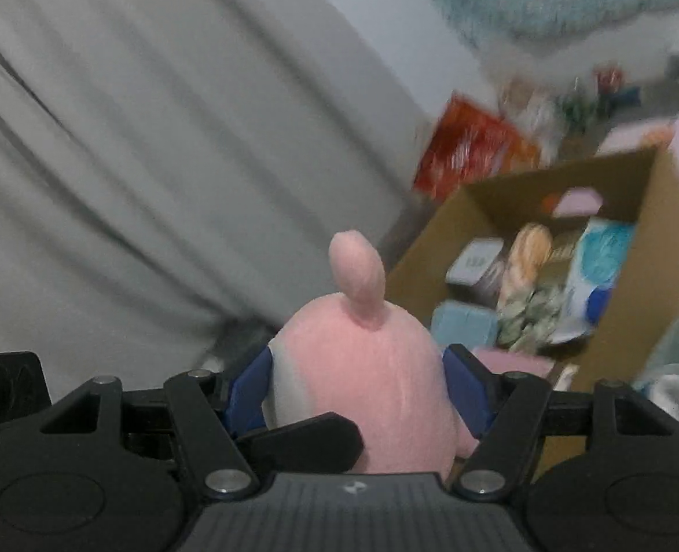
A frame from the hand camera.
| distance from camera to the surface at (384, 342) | 4.8 inches |
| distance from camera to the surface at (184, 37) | 52.8 inches |
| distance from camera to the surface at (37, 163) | 38.9 inches |
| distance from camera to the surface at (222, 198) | 54.6 inches |
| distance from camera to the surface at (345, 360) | 4.7 inches |
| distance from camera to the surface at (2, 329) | 39.4 inches |
